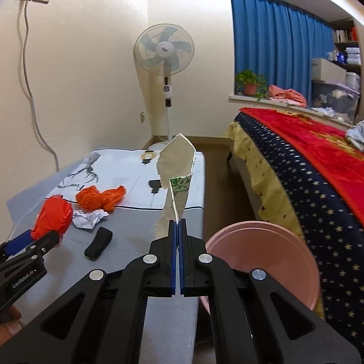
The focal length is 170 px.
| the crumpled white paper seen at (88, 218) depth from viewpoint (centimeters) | 32.1 |
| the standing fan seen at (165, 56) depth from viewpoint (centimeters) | 98.8 |
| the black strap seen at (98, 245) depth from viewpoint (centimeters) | 27.6 |
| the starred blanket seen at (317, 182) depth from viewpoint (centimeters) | 28.5 |
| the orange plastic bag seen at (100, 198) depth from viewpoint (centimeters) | 36.0 |
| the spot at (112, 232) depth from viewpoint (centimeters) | 30.3 |
